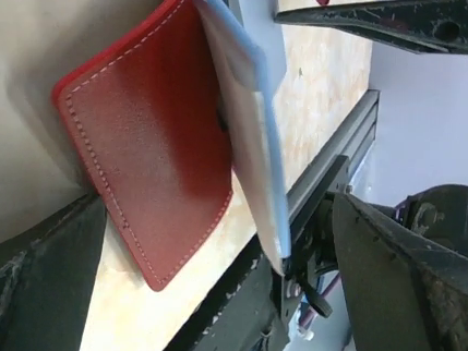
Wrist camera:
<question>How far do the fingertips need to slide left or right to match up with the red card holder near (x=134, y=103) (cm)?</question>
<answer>Left 2.4 cm.</answer>
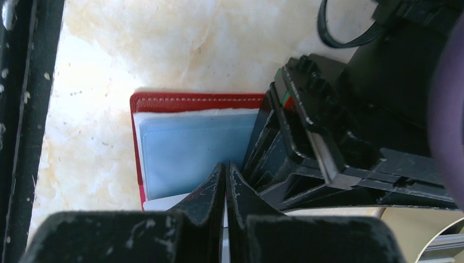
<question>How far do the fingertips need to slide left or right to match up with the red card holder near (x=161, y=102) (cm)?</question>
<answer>Left 3.5 cm.</answer>
